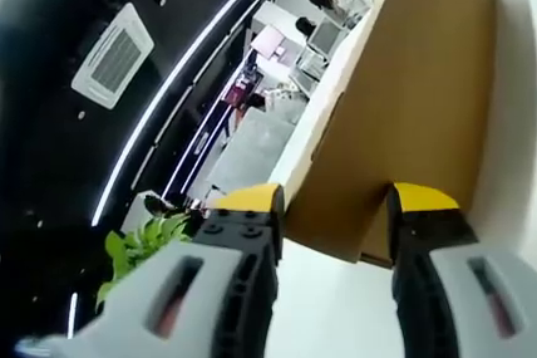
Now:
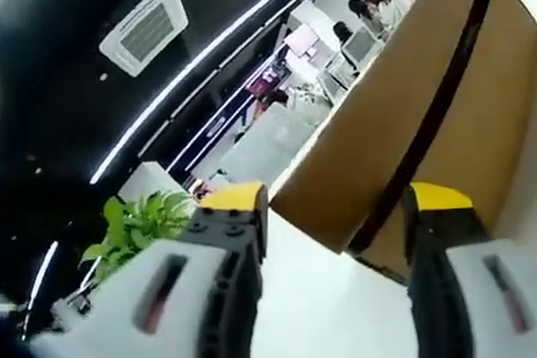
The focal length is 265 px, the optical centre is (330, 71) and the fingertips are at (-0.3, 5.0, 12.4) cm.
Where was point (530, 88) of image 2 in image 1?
[489, 55]
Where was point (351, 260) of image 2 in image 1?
[340, 262]
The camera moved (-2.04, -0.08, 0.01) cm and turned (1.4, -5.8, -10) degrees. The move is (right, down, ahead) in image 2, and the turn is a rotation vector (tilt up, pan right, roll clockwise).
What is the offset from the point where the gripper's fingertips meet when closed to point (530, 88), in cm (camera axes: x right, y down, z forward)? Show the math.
Match in image 1: (489, 55)
Lens distortion: too large to triangulate
Estimated depth ≈ 19.4 cm
Right of the camera ≈ 18.6 cm
Down from the camera ≈ 1.5 cm
Offset = (right, down, depth) − fingertips = (18.6, 1.5, 19.4) − (-0.3, 5.0, 12.4) = (18.9, -3.5, 7.0) cm
Would closing now pinch that exact spot? no
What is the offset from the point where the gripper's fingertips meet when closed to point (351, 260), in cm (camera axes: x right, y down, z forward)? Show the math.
Match in image 1: (340, 262)
Lens distortion: too large to triangulate
Estimated depth ≈ 24.7 cm
Right of the camera ≈ 2.5 cm
Down from the camera ≈ 21.6 cm
Offset = (right, down, depth) − fingertips = (2.5, 21.6, 24.7) − (-0.3, 5.0, 12.4) = (2.8, 16.6, 12.3) cm
Would closing now pinch that exact spot? no
